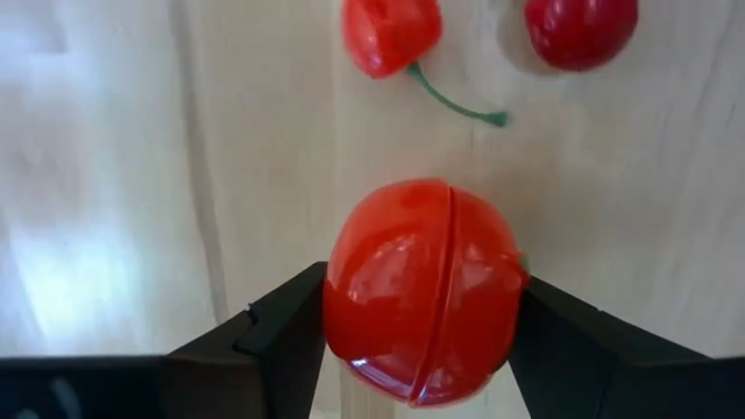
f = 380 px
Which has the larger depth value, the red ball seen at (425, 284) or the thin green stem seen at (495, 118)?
The thin green stem, I'd say.
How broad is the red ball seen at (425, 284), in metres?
It measures about 0.044 metres.
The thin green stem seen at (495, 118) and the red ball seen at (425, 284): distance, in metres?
approx 0.062 metres
